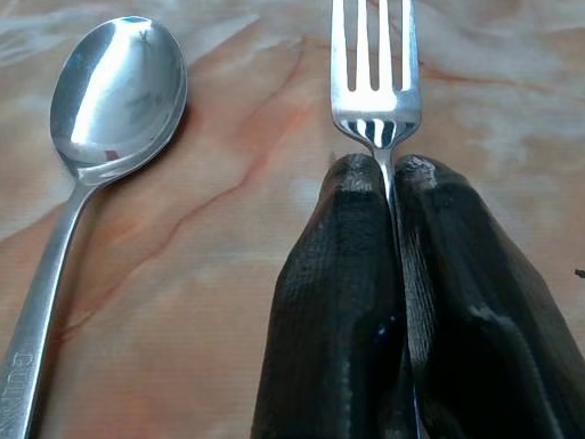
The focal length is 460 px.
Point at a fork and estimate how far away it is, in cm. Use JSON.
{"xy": [381, 116], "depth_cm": 13.5}
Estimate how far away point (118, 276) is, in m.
0.115
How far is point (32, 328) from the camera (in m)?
0.105
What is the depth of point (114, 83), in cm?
13.4
